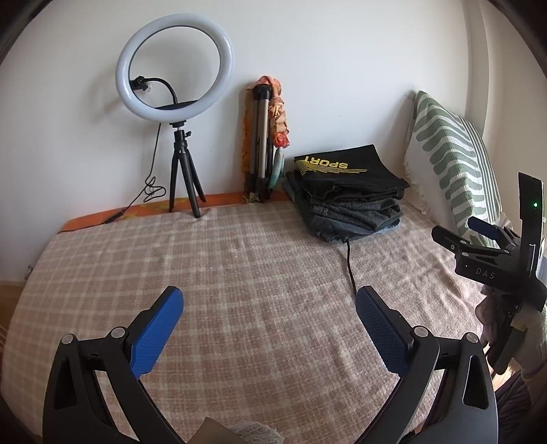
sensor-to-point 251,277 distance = 342 mm
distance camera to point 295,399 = 182 mm
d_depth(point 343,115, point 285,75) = 99 mm
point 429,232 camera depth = 480 mm
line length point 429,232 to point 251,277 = 517 mm
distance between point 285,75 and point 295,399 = 652 mm
